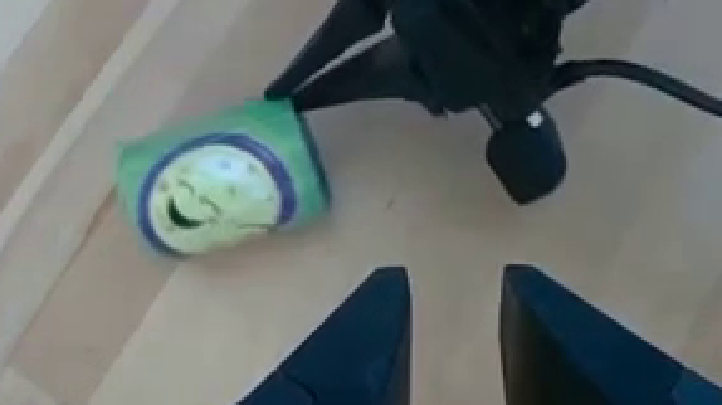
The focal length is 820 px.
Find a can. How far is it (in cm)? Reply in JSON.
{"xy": [220, 182], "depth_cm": 35.9}
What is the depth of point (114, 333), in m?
0.407
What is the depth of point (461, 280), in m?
0.410
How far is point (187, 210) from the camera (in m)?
0.362
